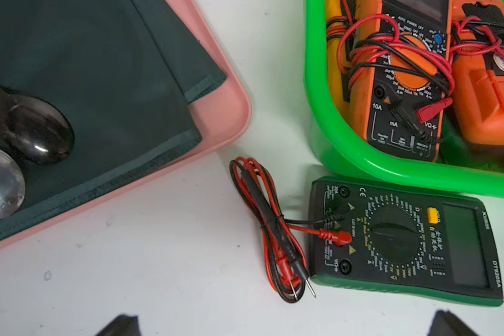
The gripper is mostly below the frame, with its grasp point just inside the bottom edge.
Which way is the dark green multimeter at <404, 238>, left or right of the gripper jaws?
right

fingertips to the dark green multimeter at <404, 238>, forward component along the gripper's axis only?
12.9 cm

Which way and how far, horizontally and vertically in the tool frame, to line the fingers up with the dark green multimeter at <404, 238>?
9.5 cm right and 8.3 cm down

